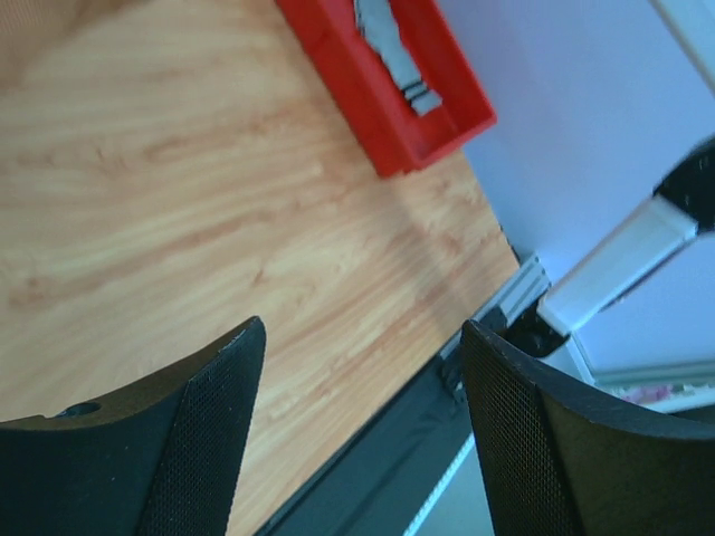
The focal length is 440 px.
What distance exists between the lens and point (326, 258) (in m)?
0.535

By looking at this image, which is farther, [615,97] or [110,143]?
[615,97]

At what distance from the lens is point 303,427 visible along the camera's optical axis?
0.453 meters

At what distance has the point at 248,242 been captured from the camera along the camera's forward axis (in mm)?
472

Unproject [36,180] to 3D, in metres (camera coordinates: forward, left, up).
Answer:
(0.359, 0.274, 0.076)

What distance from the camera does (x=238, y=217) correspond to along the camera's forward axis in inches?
18.59

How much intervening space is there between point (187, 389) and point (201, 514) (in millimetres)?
31

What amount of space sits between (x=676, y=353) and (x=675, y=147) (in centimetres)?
38.4

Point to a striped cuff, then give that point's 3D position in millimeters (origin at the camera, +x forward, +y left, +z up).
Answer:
(393, 50), at (736, -49, 375)

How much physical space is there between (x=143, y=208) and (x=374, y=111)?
0.324 m

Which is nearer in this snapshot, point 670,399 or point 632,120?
point 632,120

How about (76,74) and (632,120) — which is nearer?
(76,74)

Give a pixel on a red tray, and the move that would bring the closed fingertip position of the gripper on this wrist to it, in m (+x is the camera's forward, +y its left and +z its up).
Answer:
[369, 106], offset (0.438, -0.007, 0.243)

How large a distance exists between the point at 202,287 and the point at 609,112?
688 millimetres

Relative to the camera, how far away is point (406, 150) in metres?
0.576

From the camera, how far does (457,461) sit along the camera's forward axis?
0.574 meters

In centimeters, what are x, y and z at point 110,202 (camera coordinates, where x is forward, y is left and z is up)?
(39.1, 23.1, 6.2)

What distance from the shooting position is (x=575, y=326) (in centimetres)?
52.6

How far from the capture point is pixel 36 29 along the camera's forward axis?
391mm
